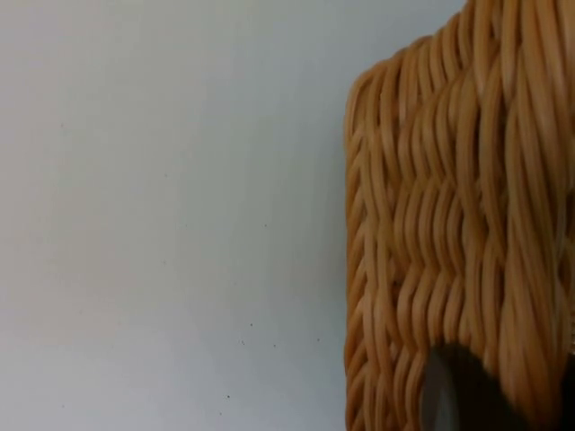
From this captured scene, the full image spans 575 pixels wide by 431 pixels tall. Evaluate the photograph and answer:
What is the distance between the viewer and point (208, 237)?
0.244 meters

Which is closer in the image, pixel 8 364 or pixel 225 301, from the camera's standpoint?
pixel 8 364

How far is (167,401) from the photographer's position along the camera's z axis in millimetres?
242

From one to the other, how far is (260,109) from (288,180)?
0.037 metres

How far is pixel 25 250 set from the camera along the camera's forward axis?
0.197 meters

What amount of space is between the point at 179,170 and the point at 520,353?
0.167 metres

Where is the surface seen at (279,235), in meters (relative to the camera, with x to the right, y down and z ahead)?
(-0.005, 0.005, 0.270)

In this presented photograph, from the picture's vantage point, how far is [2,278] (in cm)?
19.3

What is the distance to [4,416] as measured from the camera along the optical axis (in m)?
0.200

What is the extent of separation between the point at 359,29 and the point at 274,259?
12.7 cm

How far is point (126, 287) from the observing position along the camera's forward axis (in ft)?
0.731

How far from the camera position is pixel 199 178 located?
23.7 centimetres

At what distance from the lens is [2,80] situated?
0.608 feet

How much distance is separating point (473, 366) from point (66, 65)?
0.555 ft

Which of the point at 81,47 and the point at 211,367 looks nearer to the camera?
the point at 81,47

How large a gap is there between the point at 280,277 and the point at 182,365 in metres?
0.063

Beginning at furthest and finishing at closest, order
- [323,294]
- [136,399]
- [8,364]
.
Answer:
[323,294] → [136,399] → [8,364]

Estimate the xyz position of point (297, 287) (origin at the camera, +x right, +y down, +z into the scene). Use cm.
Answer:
(0.4, 3.2, 28.2)

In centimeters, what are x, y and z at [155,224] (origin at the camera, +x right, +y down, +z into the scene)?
(-5.6, -0.1, 22.7)

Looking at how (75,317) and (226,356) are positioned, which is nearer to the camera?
(75,317)

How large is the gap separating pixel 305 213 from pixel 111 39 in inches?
4.76

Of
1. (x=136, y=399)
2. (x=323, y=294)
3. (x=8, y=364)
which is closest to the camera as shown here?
(x=8, y=364)

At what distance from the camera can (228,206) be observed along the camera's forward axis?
0.249 meters
